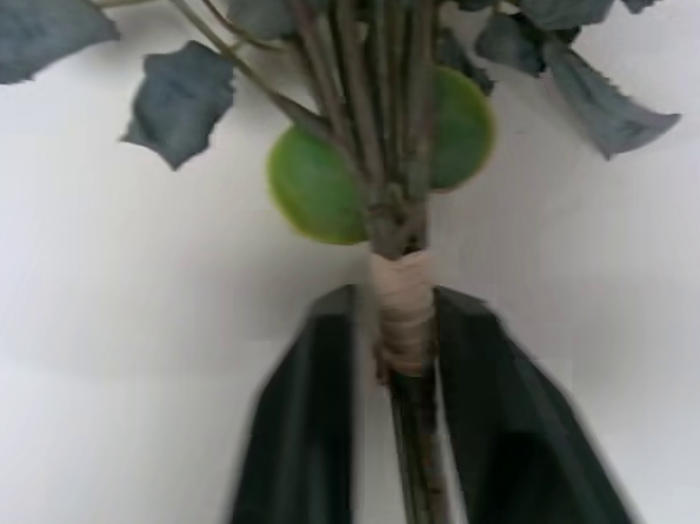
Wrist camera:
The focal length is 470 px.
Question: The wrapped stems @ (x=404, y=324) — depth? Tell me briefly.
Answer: Close to 9.0 centimetres.

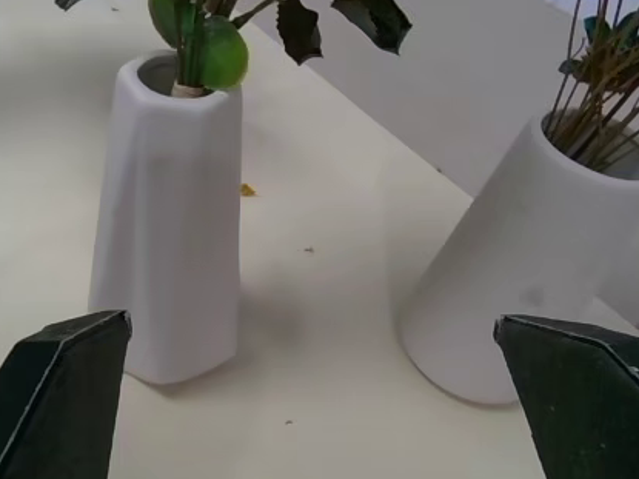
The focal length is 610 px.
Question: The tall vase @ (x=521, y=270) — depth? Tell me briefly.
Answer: Close to 27.2 centimetres.

